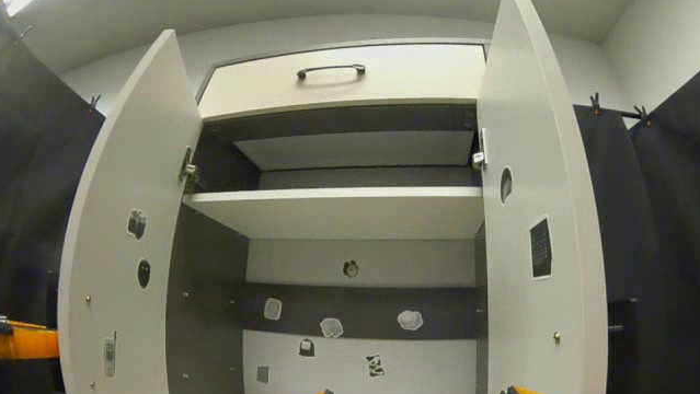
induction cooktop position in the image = no induction cooktop in this image
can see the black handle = yes
